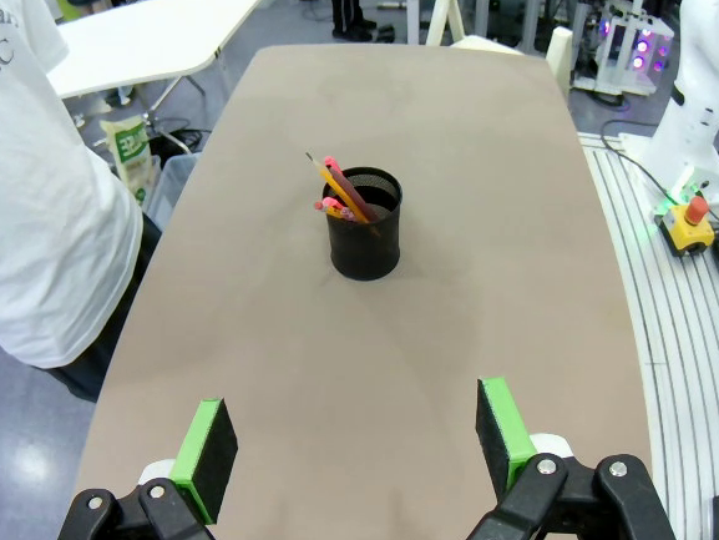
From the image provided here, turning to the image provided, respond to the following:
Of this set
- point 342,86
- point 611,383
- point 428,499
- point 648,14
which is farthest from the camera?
point 648,14

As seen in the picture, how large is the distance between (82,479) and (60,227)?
1.092ft

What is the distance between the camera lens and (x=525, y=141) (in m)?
0.653

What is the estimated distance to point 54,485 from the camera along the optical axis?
1219mm

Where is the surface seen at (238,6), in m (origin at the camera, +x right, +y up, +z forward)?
(-0.323, 0.716, 1.055)

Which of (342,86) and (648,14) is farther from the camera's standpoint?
(648,14)

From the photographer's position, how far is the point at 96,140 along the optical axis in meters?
2.470

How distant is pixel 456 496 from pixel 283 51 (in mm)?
855

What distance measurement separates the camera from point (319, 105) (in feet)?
2.383

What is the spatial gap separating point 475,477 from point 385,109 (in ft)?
1.857

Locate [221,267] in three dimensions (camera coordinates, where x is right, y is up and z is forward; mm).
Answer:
(-170, 3, 540)

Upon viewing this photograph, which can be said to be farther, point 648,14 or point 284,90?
point 648,14

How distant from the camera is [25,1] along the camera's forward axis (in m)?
0.415

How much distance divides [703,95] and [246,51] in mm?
2904

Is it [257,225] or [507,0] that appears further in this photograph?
[507,0]

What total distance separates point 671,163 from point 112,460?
995 millimetres

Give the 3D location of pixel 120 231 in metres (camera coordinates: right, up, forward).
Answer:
(-0.380, 0.062, 0.649)

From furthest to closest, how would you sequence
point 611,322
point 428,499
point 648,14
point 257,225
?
point 648,14 > point 257,225 > point 611,322 > point 428,499

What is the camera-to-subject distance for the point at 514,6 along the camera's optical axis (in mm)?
2388

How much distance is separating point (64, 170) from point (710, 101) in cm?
102.9

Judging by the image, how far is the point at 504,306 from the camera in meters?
0.490

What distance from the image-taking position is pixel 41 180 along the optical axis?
479mm

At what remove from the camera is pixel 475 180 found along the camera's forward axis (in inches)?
23.86
